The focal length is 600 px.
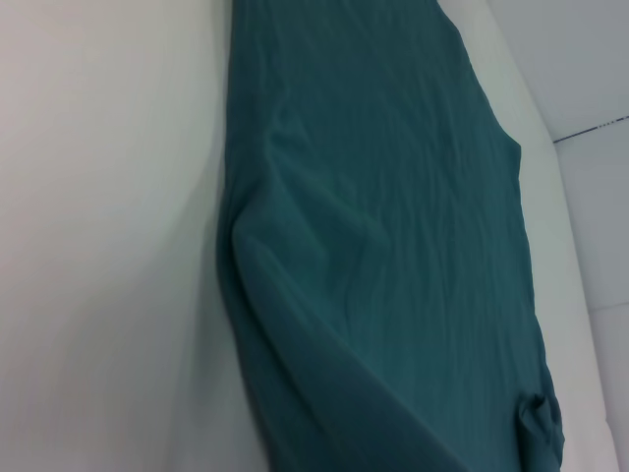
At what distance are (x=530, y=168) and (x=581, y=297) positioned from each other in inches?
9.96

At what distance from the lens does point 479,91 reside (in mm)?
708

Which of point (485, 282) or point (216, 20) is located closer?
point (216, 20)

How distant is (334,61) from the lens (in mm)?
386

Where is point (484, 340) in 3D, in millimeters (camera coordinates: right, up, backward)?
(142, -81, -484)

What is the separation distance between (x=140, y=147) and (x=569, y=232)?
3.321 ft

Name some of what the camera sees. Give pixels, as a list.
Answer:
- shirt (393, 247)

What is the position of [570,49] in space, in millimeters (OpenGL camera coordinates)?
(449, 326, -1034)

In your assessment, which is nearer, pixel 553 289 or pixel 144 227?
pixel 144 227

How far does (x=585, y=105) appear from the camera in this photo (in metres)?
1.135

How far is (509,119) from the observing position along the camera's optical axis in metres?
0.871

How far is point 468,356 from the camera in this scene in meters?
0.442

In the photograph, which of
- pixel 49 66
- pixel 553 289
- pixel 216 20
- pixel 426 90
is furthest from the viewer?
pixel 553 289

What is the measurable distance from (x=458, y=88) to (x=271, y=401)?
19.39 inches

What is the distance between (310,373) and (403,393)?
4.53 inches

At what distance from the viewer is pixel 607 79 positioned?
3.550 ft

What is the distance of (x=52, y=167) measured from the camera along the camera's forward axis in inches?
7.16

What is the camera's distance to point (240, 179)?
253 mm
